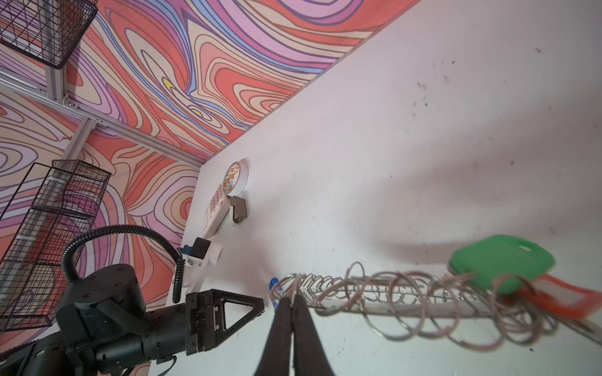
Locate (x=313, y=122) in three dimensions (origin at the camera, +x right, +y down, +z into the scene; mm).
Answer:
(50, -125, 432)

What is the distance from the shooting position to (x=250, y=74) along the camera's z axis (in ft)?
1.733

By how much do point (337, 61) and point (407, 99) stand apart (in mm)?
228

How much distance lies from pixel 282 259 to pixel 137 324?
209 millimetres

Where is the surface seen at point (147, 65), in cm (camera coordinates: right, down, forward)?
(-36.4, -29.4, 54.2)

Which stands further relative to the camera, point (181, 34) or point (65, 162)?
point (65, 162)

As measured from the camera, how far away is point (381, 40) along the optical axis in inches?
14.44

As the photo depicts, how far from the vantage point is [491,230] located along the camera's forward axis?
19.0cm

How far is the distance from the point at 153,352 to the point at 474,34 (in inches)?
21.24

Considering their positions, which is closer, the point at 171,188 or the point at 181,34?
the point at 181,34

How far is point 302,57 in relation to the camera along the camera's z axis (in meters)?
0.476

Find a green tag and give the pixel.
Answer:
(502, 260)

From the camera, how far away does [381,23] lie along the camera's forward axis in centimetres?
39.8

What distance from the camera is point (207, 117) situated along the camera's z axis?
0.684m

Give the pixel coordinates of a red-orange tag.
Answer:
[551,305]

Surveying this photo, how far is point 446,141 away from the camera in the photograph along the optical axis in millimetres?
240

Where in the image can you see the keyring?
(407, 297)

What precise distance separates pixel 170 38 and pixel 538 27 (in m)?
0.605

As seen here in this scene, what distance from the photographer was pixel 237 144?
68.3 centimetres

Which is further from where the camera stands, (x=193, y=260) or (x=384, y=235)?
(x=193, y=260)
